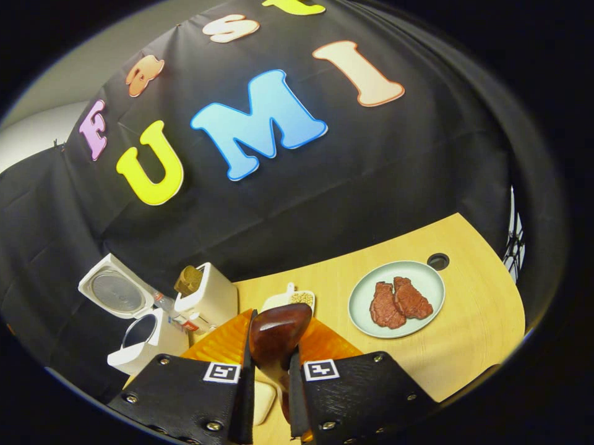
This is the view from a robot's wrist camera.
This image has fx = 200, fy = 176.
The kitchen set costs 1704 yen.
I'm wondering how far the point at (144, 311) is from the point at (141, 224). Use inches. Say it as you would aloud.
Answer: Seventeen inches
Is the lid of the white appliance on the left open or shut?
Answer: It is open
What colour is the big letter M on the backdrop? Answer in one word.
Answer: Blue
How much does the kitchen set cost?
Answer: 1704 yen
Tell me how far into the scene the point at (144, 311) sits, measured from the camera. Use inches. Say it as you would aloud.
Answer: Eighteen inches
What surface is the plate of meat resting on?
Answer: It is resting on a light wooden tabletop.
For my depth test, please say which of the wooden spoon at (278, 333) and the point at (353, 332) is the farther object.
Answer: The point at (353, 332)
